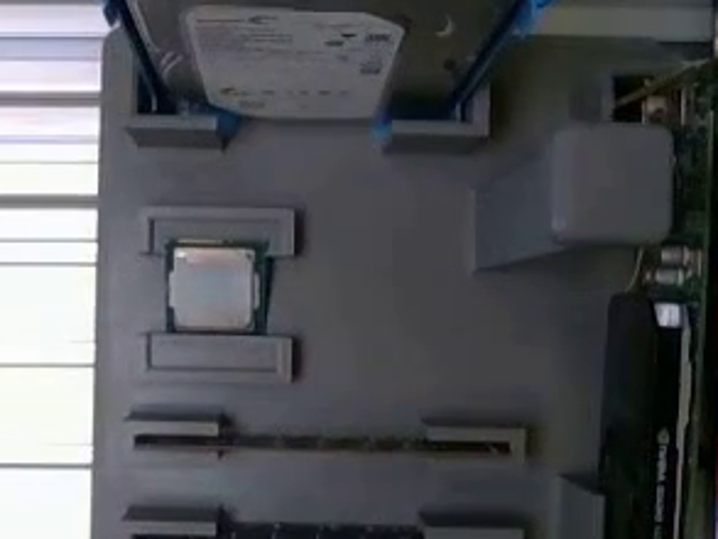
Seen from the camera, the gray holder near (376, 331) lies at a depth of 36.6 centimetres.
As far as I can tell, the ram near (324, 535) is 36.0 centimetres from the camera.
Along the camera's viewing axis, the spot at pixel (385, 537) is 36.1 centimetres out.
Out of the spot at pixel (319, 84) and the spot at pixel (537, 427), the one further from the camera is the spot at pixel (537, 427).
The camera depth at the spot at pixel (86, 94) is 36.9 centimetres.
In this image, the depth of the spot at pixel (503, 403) is roughly 36.9 centimetres.
